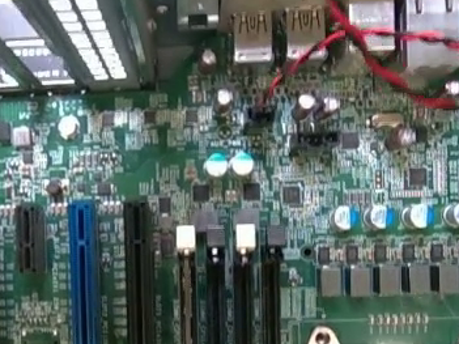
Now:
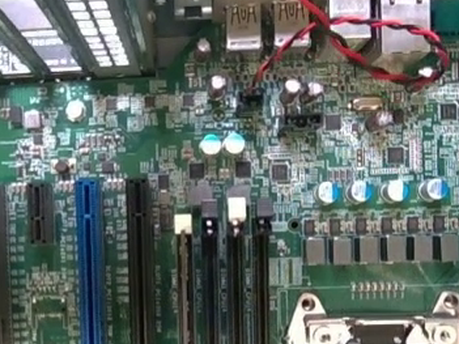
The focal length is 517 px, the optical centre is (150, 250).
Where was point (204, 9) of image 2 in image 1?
[210, 18]
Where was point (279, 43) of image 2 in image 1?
[292, 55]
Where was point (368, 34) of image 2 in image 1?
[391, 46]
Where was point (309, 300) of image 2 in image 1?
[323, 334]
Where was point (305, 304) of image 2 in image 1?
[319, 338]
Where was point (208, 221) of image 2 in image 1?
[214, 249]
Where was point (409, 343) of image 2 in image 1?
out of view
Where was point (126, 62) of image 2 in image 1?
[123, 74]
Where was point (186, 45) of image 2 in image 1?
[189, 55]
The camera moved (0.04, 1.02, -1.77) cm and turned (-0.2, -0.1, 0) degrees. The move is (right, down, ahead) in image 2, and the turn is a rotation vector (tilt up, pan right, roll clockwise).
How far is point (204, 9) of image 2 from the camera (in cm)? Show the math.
Same point in image 1: (210, 18)
Lens distortion: small
Corrected for the turn = (210, 18) rotated by (0.2, 0.1, 0) degrees = (211, 16)
Parallax in x = 211 - 204 = 7 px, too small to triangulate
Estimated depth: about 18.3 cm
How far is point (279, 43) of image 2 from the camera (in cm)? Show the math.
Same point in image 1: (292, 55)
Lens distortion: small
Corrected for the turn = (292, 55) rotated by (0.2, 0.1, 0) degrees = (293, 53)
Parallax in x = 293 - 279 = 14 px
Pixels from centre = 293 - 150 = 143 px
Depth = (focal length * move right - pixels from centre * move ahead) / parallax = (517 * 0.04 - 143 * (-1.77)) / 14 = (20.68 - (-253.11)) / 14 = 273.79 / 14 = 19.6 cm
